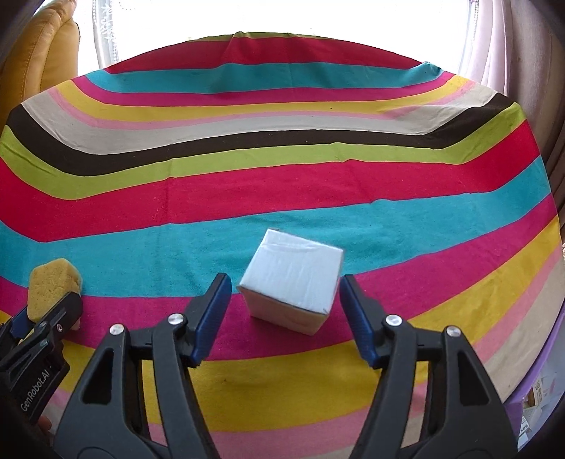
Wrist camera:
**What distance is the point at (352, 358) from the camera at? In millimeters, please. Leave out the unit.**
101

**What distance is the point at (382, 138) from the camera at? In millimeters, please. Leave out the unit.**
284

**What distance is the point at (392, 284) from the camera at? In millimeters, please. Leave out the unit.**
133

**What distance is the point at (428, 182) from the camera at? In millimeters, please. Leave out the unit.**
218

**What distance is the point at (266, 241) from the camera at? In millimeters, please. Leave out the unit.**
100

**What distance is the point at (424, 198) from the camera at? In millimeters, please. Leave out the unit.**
196

